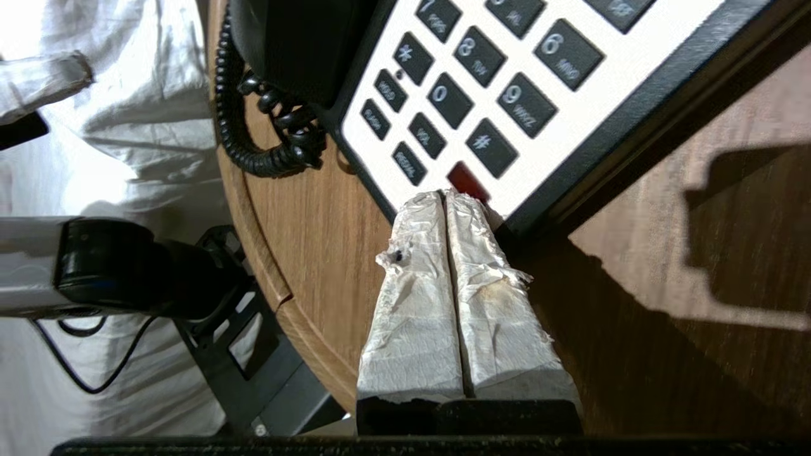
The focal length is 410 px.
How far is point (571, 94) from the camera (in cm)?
9.5
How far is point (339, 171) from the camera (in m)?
0.21
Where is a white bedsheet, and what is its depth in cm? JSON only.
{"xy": [122, 162], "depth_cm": 43.2}
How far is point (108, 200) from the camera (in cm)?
47.4
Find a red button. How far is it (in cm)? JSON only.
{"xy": [466, 184], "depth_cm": 12.1}
